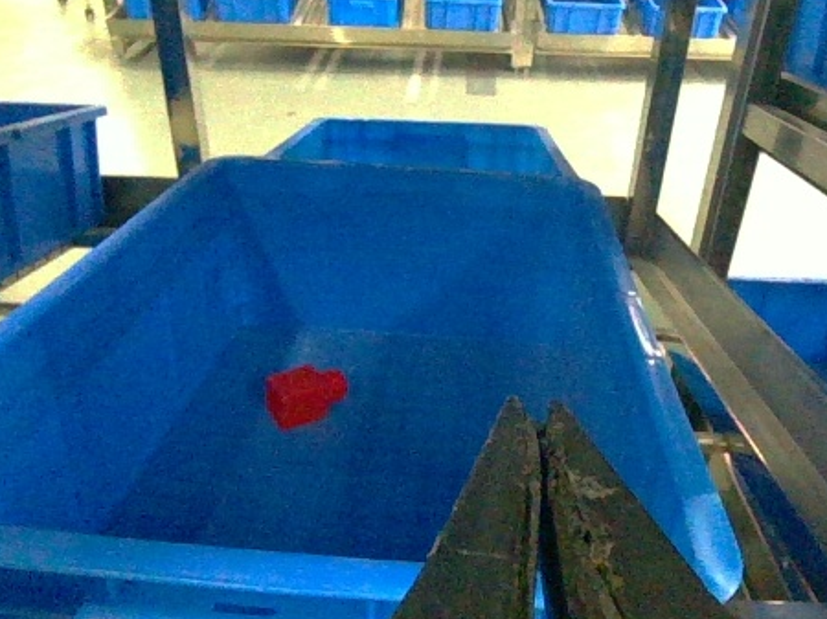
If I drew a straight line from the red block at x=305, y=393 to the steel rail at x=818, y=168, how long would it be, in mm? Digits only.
614
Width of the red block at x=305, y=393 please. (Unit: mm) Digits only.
44
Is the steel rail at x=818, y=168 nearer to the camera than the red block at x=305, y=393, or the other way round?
red block
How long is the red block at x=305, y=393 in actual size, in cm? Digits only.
6.5
